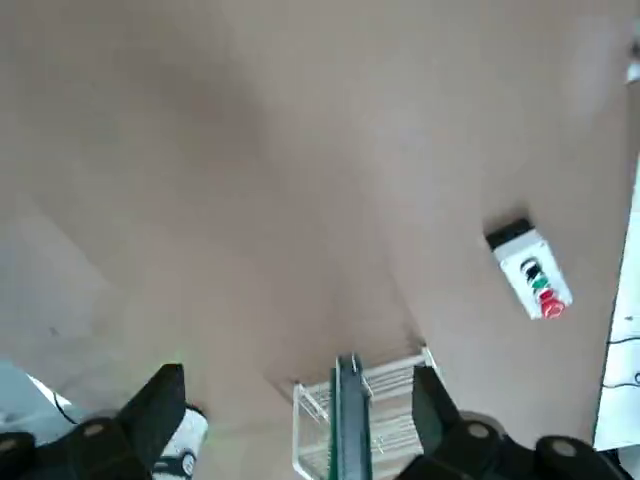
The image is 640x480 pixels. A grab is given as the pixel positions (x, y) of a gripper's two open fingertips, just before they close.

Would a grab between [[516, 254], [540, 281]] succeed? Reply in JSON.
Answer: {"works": false, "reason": "too_narrow"}

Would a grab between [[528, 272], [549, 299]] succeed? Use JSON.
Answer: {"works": false, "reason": "finger_hits_object"}

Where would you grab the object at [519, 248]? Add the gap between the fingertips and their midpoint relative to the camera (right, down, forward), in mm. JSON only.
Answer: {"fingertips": [[505, 287], [559, 261]], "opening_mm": 90, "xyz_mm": [343, 47, 630]}

